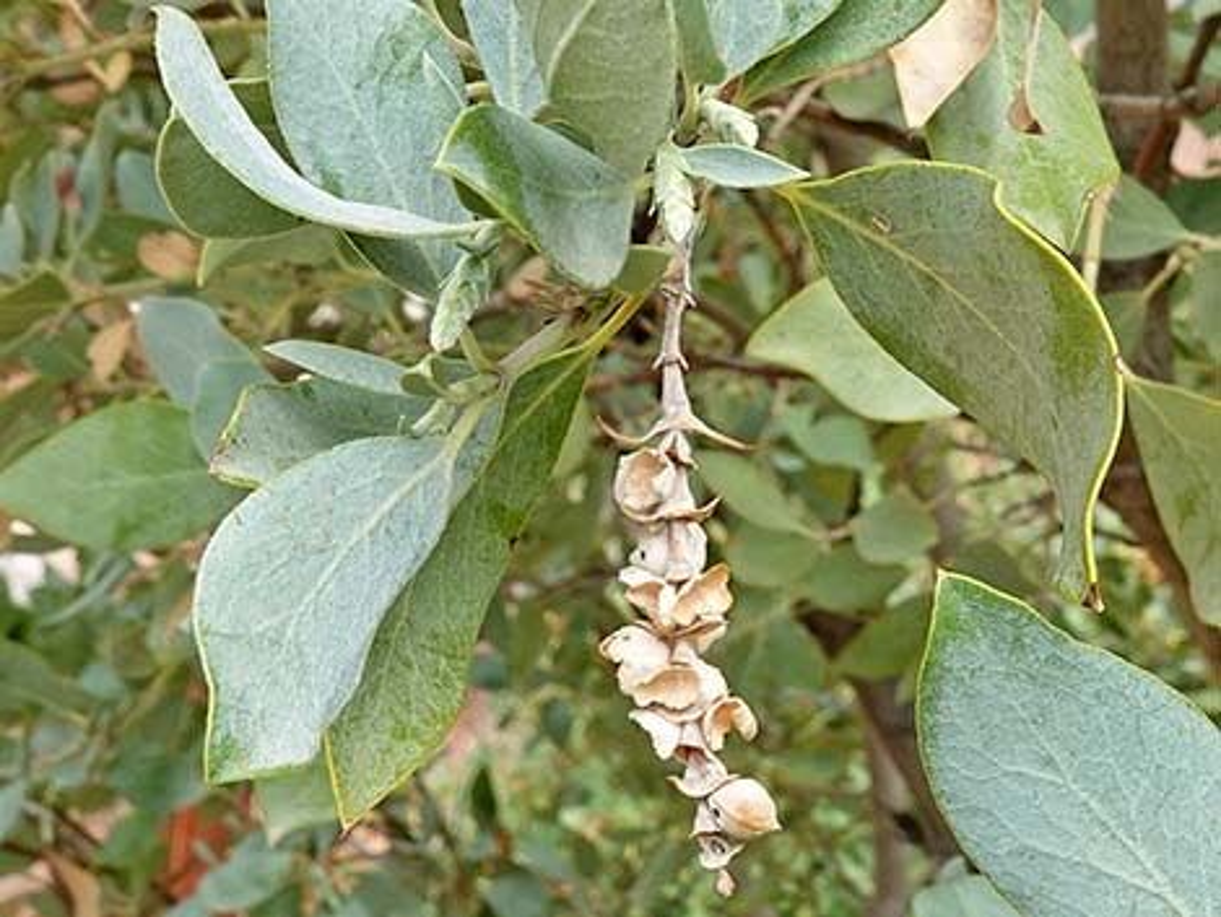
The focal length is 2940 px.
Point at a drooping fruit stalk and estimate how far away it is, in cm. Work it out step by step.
Position in the image: (684, 616)
Opposite edges: (679, 258), (720, 892)
Apparent size = √((720 − 679)² + (892 − 258)²) = 635 px
True size ≈ 6.8 cm
Depth = focal length × true size ÷ apparent size = 2940 × 6.8 ÷ 635 = 31.5 cm
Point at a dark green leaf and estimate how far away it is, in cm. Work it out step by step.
Position in the image: (978, 320)
Opposite edges: (858, 175), (1092, 580)
Apparent size = √((1092 − 858)² + (580 − 175)²) = 468 px
True size ≈ 5.3 cm
Depth = focal length × true size ÷ apparent size = 2940 × 5.3 ÷ 468 = 33.3 cm
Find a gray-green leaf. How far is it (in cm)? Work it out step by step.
Position in the image: (453, 598)
Opposite edges: (344, 822), (583, 349)
Apparent size = √((583 − 344)² + (822 − 349)²) = 530 px
True size ≈ 6.6 cm
Depth = focal length × true size ÷ apparent size = 2940 × 6.6 ÷ 530 = 36.6 cm
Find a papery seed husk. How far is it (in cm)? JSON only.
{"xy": [744, 809], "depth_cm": 31.4}
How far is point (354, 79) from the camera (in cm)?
35.1
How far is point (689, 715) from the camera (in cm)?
31.4
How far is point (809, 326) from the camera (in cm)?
45.5
